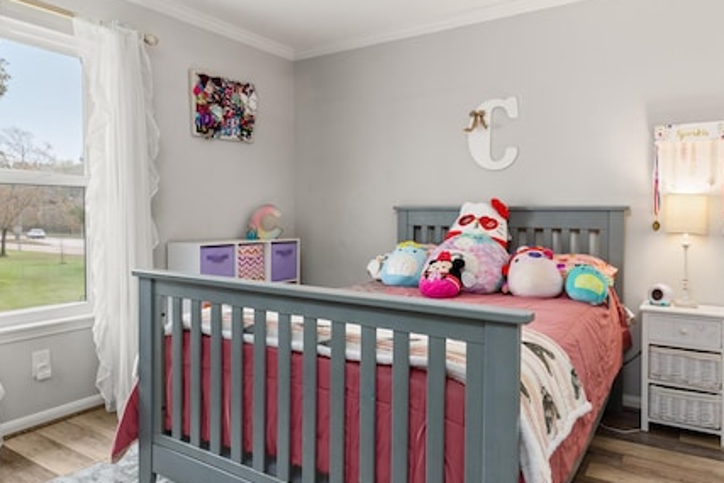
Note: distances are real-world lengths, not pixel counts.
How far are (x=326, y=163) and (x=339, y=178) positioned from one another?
0.18 m

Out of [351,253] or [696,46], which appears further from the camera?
[351,253]

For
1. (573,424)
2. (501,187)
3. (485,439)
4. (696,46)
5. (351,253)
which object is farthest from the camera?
(351,253)

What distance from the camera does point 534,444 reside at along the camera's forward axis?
1198mm

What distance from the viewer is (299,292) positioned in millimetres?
1575

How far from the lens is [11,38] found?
2738mm

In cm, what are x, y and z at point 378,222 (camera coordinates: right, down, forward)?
(14, -14, 398)

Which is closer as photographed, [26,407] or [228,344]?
[228,344]

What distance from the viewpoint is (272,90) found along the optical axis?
4.20 metres

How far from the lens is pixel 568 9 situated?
3129 millimetres

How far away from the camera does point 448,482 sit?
1.31 metres

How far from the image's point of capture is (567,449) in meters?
1.59

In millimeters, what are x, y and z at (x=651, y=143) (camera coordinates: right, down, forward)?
(1613, -543, 2851)

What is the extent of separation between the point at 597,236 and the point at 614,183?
0.32m

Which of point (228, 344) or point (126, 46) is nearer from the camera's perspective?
point (228, 344)

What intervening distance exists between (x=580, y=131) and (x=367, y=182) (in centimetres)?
158

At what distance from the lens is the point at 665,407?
255 cm

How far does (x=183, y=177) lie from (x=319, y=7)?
1407 millimetres

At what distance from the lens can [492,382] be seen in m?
1.19

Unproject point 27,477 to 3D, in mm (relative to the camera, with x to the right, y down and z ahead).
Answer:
(-1416, 1007, 2285)

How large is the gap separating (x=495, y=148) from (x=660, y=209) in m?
1.06

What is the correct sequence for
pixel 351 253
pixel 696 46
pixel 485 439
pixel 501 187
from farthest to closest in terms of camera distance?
pixel 351 253 > pixel 501 187 > pixel 696 46 > pixel 485 439

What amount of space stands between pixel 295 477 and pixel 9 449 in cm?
174
